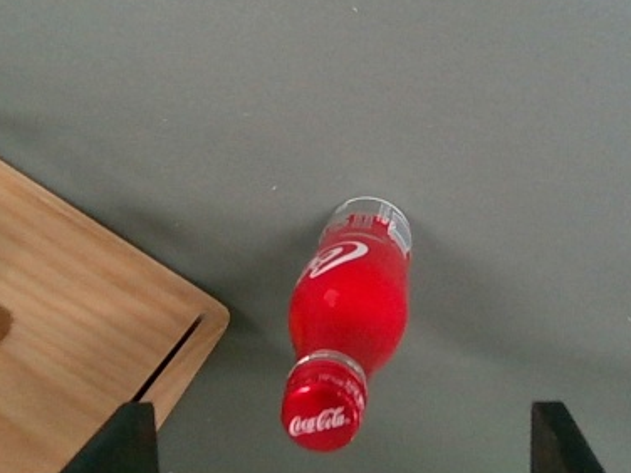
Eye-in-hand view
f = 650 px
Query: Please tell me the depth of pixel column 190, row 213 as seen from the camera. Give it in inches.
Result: 15.7 in
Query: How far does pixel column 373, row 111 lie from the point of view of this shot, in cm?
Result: 36.3 cm
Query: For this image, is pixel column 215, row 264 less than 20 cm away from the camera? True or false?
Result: False
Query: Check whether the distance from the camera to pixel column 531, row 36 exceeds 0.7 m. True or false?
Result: False
